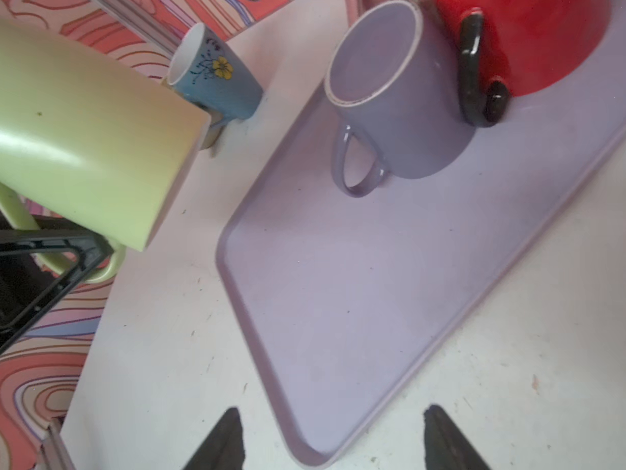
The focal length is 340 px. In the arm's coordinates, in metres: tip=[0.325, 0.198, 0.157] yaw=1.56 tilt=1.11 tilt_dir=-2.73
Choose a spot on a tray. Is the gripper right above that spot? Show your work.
Tray: at (387, 296)
Where the gripper would land: (483, 422)
Gap right in the image: about -0.052 m
Gap up in the image: about 0.078 m
Image right, in the arm's axes = (cos(yaw), sin(yaw)) = (cos(1.56), sin(1.56)) = (0.011, 1.000)
Image up, in the arm's axes = (-sin(yaw), cos(yaw)) = (-1.000, 0.011)
Move = gap right * image right + gap up * image up = -0.052 * (0.011, 1.000) + 0.078 * (-1.000, 0.011) = (-0.079, -0.051) m
Goal = tip + move = (0.325, 0.198) + (-0.079, -0.051) = (0.246, 0.147) m
Length of the move = sqrt((-0.079)^2 + (-0.051)^2) = 0.094 m
Lined up (within 0.02 m)? 0.094 >= 0.02, so no
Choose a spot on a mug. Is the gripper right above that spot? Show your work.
Mug: at (54, 121)
Where the gripper would land: (483, 422)
Gap right in the image: about -0.093 m
Gap up in the image: about 0.110 m
Image right, in the arm's axes = (cos(yaw), sin(yaw)) = (cos(1.56), sin(1.56)) = (0.011, 1.000)
Image up, in the arm's axes = (-sin(yaw), cos(yaw)) = (-1.000, 0.011)
Move = gap right * image right + gap up * image up = -0.093 * (0.011, 1.000) + 0.110 * (-1.000, 0.011) = (-0.111, -0.092) m
Goal = tip + move = (0.325, 0.198) + (-0.111, -0.092) = (0.214, 0.106) m
Length of the move = sqrt((-0.111)^2 + (-0.092)^2) = 0.144 m
Lined up (within 0.02 m)? 0.144 >= 0.02, so no
